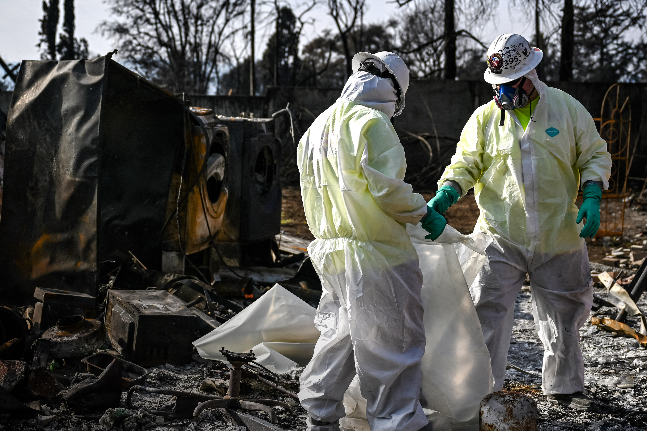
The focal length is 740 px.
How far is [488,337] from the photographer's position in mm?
3824

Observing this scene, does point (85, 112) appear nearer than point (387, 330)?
No

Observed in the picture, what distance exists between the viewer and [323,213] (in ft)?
10.8

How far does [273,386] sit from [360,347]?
4.17ft

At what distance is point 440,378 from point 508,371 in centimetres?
135

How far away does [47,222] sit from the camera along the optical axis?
5773 mm

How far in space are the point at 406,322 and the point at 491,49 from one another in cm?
160

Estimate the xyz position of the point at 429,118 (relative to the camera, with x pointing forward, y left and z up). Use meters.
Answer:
(14.26, -2.03, 1.86)

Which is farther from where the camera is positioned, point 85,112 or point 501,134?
point 85,112

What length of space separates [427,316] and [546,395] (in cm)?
104

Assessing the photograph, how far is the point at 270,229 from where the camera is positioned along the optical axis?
7.54 metres

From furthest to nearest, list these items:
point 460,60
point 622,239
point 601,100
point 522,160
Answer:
point 460,60
point 601,100
point 622,239
point 522,160

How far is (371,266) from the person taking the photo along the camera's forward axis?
3.13 meters

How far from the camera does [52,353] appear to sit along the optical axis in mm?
4681

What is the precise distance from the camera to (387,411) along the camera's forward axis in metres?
3.21

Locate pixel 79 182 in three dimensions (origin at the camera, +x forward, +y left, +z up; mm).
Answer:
(5651, 1822, 247)

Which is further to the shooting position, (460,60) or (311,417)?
(460,60)

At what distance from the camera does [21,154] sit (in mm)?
5855

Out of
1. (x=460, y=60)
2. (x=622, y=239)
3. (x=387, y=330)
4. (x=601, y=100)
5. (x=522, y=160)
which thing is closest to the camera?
(x=387, y=330)

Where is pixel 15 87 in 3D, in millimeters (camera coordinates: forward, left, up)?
(5904, 2387, 997)

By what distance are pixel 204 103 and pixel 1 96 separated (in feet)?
14.0

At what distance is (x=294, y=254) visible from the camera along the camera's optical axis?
790 cm

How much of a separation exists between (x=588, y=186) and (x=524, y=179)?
34 cm
